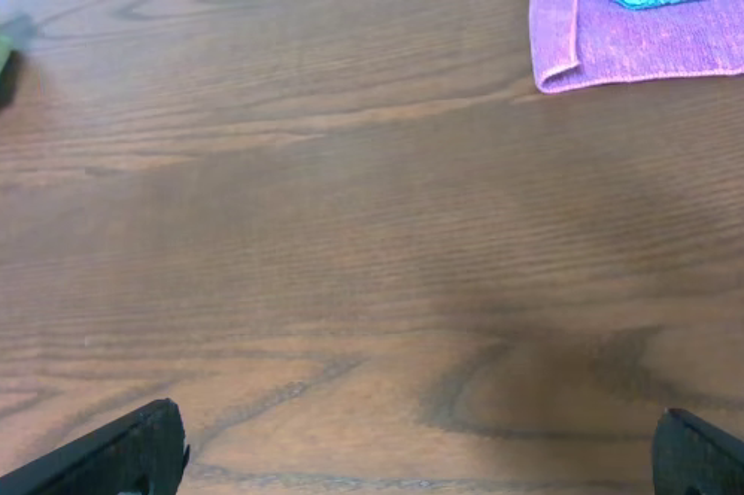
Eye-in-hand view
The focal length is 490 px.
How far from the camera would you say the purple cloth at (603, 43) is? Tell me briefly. About 34.9 centimeters.
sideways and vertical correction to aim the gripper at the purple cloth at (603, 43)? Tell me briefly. You'd go 13.5 centimeters to the right and 7.3 centimeters up.
